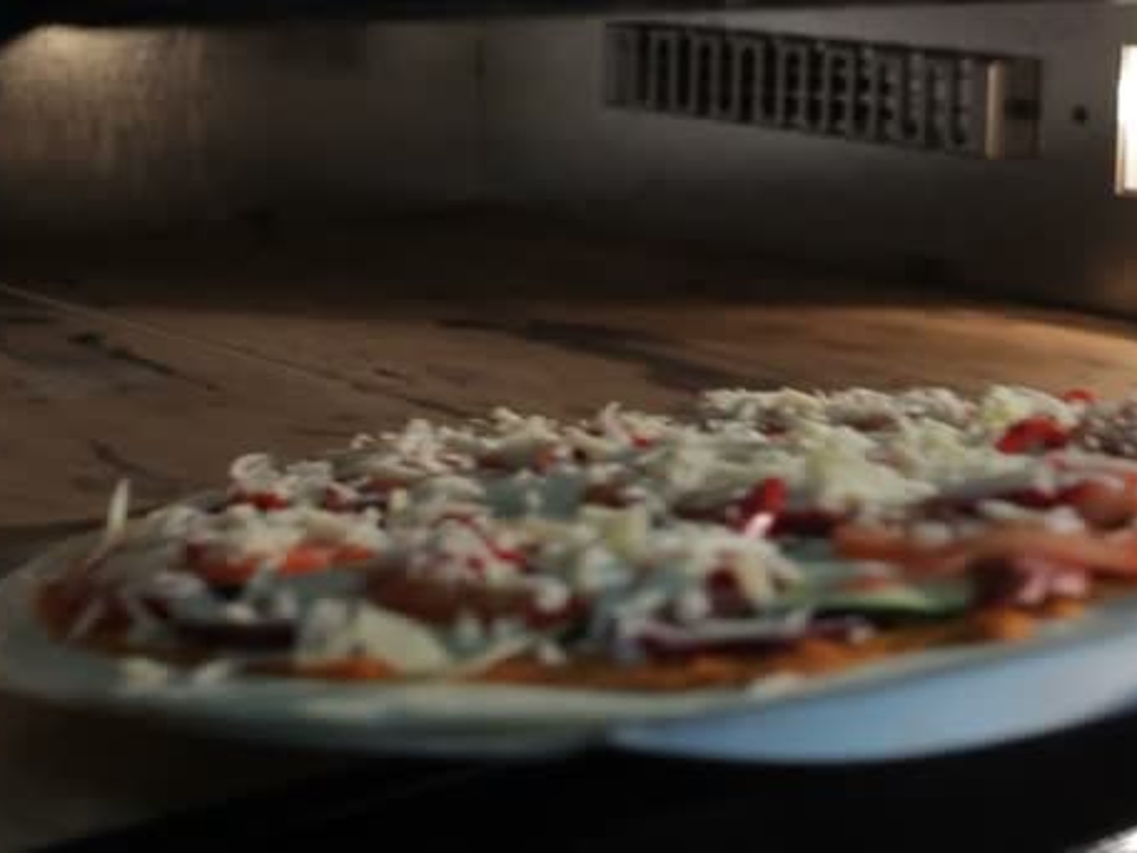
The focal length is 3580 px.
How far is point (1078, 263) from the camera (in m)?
1.30
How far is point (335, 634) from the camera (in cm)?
66.9
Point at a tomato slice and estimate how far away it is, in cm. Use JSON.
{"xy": [1018, 547], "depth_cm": 69.3}
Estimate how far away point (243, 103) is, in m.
1.51
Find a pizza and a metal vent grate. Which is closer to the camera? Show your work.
Pizza: pixel (701, 537), depth ≈ 69.6 cm
Metal vent grate: pixel (826, 88), depth ≈ 140.9 cm
Compare the depths: 69.6 < 140.9
Closer: pizza
